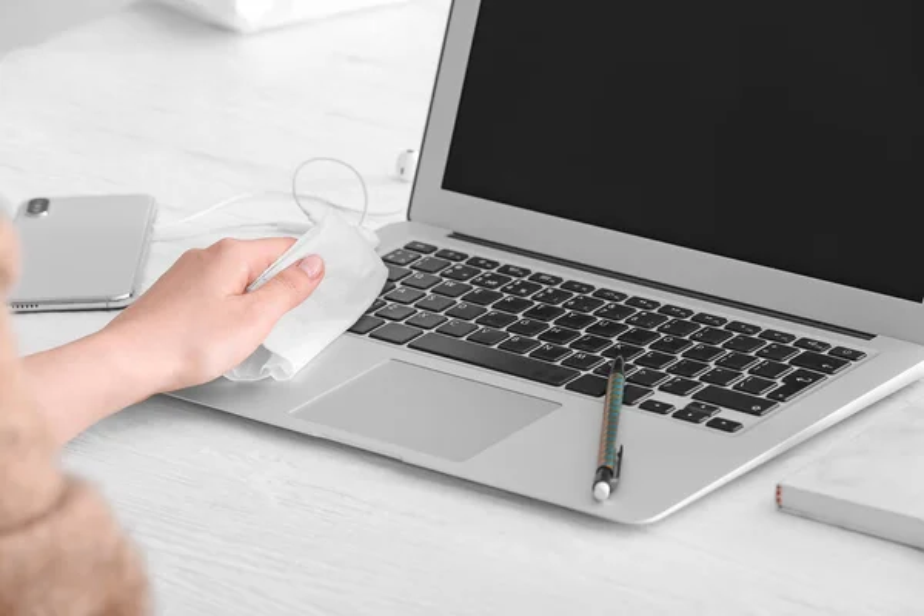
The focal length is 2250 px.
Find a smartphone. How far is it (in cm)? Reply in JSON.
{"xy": [82, 251], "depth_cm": 131.0}
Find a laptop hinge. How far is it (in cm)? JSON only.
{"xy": [666, 288], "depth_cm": 126.3}
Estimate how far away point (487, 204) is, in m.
1.319
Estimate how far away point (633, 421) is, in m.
1.114
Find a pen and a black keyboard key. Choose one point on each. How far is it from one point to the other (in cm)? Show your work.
Pen: pixel (609, 435), depth: about 108.3 cm
Black keyboard key: pixel (495, 359), depth: about 118.0 cm
Gap across the image: about 6.3 cm
Depth gap = 118.0 - 108.3 = 9.7 cm
Distance = sqrt(gap across the image^2 + depth gap^2) = sqrt(6.3^2 + 9.7^2) = 11.6 cm
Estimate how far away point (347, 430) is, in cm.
111.4
